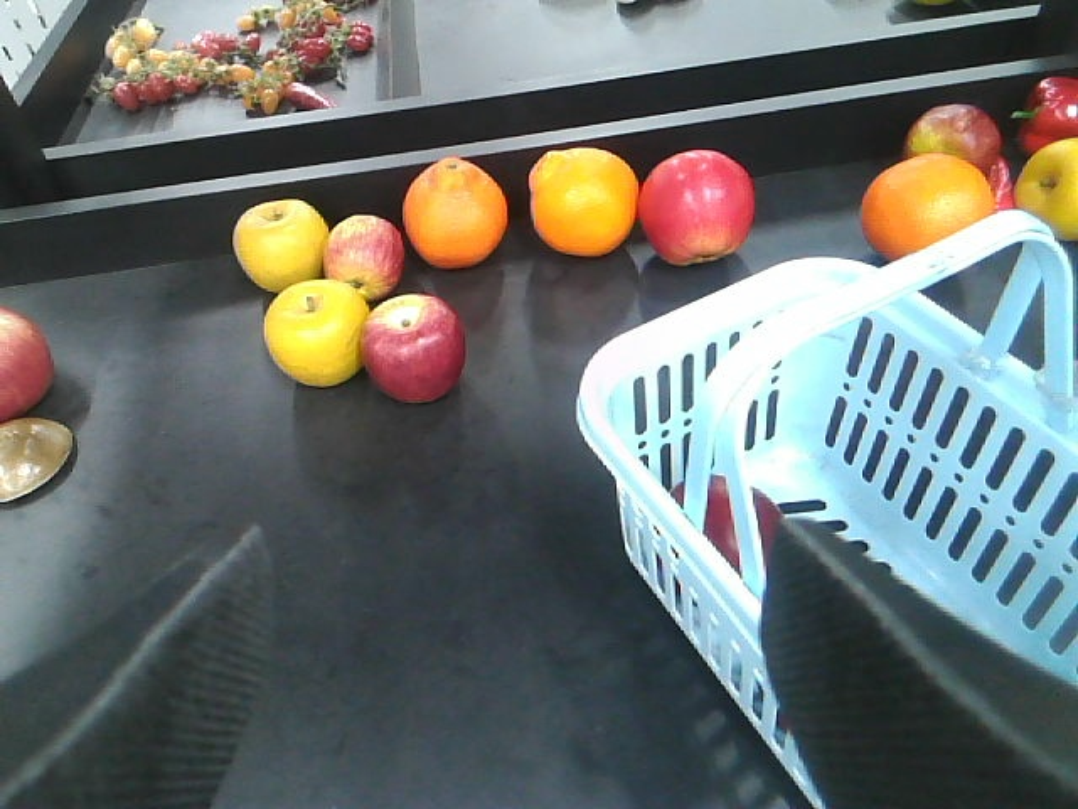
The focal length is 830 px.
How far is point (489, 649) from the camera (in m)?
0.48
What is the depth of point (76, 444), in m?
0.63
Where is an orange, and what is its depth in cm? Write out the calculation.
Pixel: (585, 189)
Edges: (583, 147), (583, 255)
Apparent span = 255 - 147 = 108 px
Actual span ≈ 8.9 cm
Distance = focal length · actual span / apparent span = 830 · 8.9 / 108 = 68.4 cm
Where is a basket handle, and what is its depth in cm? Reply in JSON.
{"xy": [1041, 262], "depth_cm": 34.4}
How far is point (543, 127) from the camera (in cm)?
84.5
